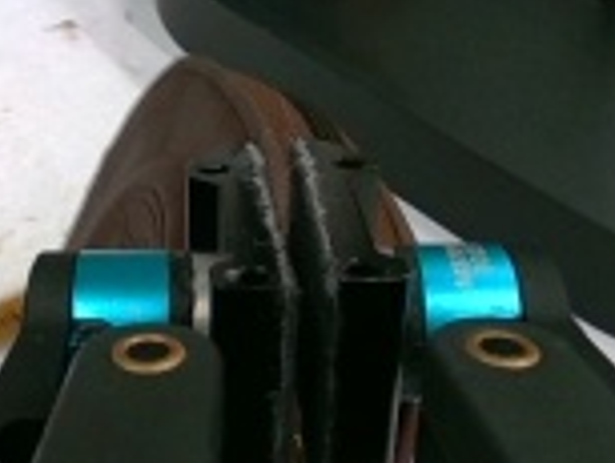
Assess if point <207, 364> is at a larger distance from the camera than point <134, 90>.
no
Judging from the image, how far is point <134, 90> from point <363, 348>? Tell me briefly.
roughly 215 mm
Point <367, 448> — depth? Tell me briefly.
Depth: 95 mm.
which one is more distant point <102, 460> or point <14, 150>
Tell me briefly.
Point <14, 150>.
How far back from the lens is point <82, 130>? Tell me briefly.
Roughly 273 mm from the viewpoint.
